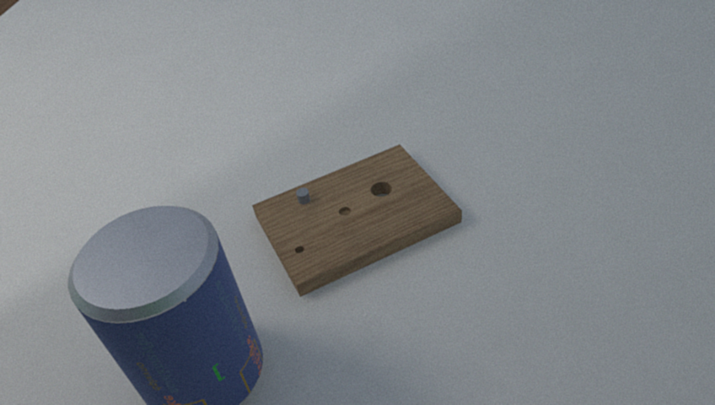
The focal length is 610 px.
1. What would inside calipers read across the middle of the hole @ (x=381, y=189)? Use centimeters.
Roughly 1.6 centimetres
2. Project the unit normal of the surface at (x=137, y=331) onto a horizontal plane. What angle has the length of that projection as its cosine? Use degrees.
Roughly 0 deg
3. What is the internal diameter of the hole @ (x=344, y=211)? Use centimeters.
Roughly 0.9 centimetres
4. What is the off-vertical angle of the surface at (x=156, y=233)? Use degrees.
Roughly 90 deg
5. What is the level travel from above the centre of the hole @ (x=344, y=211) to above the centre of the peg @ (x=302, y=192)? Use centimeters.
Roughly 3.4 centimetres
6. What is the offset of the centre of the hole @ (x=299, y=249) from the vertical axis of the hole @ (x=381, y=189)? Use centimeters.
Roughly 7.9 centimetres
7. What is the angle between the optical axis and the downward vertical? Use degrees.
Roughly 46 deg
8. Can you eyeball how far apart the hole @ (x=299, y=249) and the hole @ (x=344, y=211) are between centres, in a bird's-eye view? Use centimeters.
Roughly 4.6 centimetres
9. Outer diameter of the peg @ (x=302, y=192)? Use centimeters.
Roughly 0.9 centimetres
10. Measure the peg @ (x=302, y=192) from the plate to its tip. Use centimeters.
Roughly 0.8 centimetres
